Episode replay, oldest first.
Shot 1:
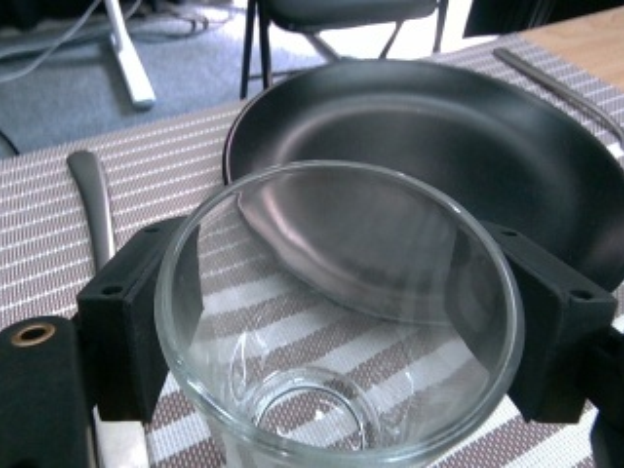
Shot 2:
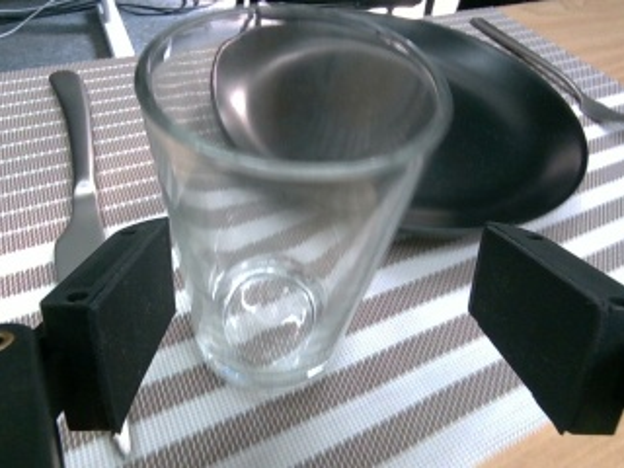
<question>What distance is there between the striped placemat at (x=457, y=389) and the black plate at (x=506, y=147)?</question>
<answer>5.9 in</answer>
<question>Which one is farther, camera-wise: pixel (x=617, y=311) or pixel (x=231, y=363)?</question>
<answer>pixel (x=231, y=363)</answer>
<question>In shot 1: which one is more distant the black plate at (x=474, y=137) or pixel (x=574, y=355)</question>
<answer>the black plate at (x=474, y=137)</answer>
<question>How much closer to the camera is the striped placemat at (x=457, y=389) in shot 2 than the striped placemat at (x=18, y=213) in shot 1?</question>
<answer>2.3 in</answer>
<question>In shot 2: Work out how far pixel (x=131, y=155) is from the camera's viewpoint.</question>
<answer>8.7 in</answer>
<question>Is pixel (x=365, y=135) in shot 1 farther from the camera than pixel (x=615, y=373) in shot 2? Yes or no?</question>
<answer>yes</answer>
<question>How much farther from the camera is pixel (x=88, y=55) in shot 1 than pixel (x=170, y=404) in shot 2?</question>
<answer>55.5 in</answer>
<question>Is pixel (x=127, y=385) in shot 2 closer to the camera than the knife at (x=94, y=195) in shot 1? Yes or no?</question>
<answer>yes</answer>
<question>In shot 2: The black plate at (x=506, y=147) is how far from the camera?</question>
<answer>9.9 in</answer>
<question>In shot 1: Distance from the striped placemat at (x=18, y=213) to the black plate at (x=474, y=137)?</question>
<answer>10.8 in</answer>
